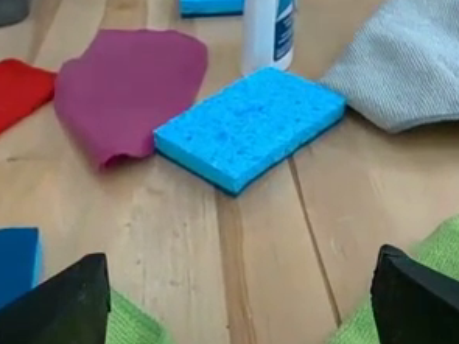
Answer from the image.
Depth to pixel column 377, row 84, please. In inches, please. About 12.7 in.
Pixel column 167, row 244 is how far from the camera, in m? I'd estimate 0.250 m.
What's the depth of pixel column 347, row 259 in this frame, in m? The depth is 0.243 m.
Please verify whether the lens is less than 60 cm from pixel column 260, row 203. yes
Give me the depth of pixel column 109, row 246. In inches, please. Looks like 9.8 in.
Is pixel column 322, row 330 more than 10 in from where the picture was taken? no
